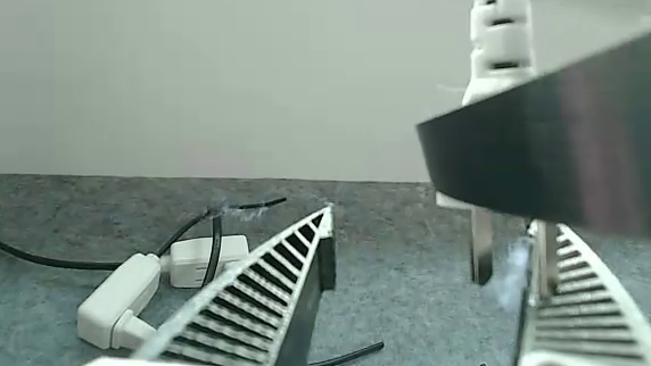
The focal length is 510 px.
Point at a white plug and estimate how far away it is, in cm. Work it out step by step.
Pixel: (107, 322)
Edge pixels: (113, 347), (121, 263)
Apparent span = √((121 - 113)² + (347 - 263)²) = 84 px
True span ≈ 5.0 cm
Distance from the camera = focal length · true span / apparent span = 510 · 5.0 / 84 = 30.4 cm
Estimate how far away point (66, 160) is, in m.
0.409
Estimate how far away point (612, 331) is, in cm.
8.4
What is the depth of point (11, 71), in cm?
36.2
